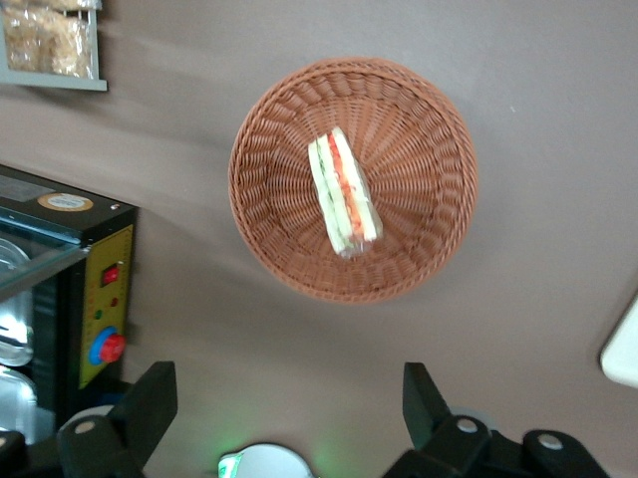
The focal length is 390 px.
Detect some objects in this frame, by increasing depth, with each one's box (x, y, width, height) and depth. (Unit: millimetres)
1. wrapped sandwich: [308, 127, 75, 131]; 403 mm
2. black yellow machine: [0, 165, 137, 278]; 431 mm
3. plastic wrapped bread: [2, 6, 90, 72]; 442 mm
4. brown wicker basket: [229, 58, 248, 246]; 467 mm
5. clear plastic container: [0, 239, 33, 127]; 514 mm

